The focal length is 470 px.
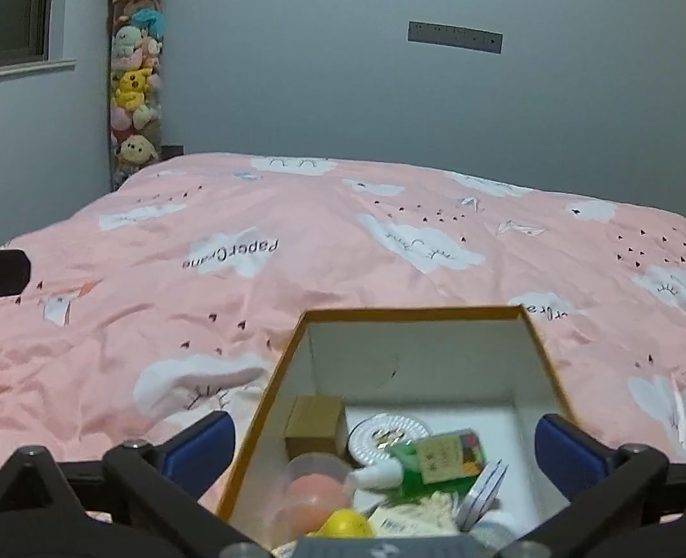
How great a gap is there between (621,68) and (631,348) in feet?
6.378

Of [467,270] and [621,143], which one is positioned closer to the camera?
[467,270]

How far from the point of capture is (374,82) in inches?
83.20

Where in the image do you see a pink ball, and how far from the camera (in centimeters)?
[313, 496], 31.9 centimeters

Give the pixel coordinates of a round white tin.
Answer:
(385,435)

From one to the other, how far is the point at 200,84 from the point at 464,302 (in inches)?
78.13

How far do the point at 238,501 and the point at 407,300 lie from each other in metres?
0.487

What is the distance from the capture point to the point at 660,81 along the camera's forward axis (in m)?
1.874

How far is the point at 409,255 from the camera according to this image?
87.5 centimetres

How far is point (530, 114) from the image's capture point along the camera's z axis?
2072 mm

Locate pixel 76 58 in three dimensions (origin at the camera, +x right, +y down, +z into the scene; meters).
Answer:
(-1.237, -1.011, 1.785)

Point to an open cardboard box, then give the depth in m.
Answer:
[542,365], 0.361 m

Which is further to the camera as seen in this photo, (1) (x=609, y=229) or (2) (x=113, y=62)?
(2) (x=113, y=62)

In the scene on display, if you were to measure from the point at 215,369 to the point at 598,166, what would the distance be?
2.245m

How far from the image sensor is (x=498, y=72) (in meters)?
2.014

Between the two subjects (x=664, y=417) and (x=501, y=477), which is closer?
(x=501, y=477)

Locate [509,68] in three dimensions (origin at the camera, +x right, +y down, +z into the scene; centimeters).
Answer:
(75.5, -99.5, 200.1)

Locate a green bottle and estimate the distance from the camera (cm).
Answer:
(443, 459), 35.9 cm

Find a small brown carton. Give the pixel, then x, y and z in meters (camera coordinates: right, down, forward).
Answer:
(316, 423), at (-0.024, 0.121, 0.393)

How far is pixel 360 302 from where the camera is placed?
26.63 inches

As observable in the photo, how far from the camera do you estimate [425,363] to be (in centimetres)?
47.8

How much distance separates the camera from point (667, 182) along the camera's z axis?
81.83 inches

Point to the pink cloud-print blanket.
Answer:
(427, 256)
